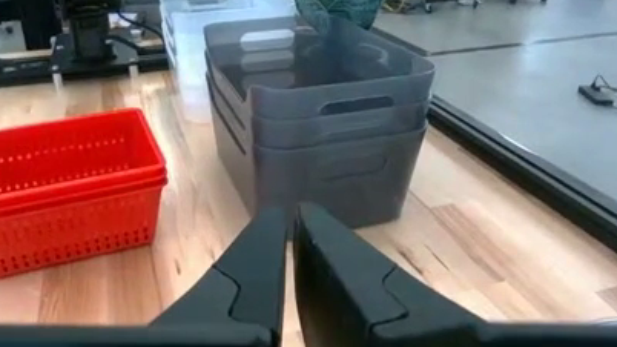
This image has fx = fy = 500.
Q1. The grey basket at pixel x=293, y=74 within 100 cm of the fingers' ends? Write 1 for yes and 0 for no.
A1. 1

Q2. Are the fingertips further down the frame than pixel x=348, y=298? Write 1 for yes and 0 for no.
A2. 0

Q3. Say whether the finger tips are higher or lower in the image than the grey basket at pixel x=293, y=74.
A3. Lower

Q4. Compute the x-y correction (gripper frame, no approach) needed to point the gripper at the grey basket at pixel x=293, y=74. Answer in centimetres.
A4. Right by 4.7 cm, down by 6.5 cm

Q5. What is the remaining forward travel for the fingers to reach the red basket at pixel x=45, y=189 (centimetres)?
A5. 19.8 cm

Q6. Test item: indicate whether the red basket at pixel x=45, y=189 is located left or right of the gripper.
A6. Left

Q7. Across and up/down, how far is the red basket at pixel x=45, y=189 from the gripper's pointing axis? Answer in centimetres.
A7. Left by 13.8 cm, down by 8.9 cm

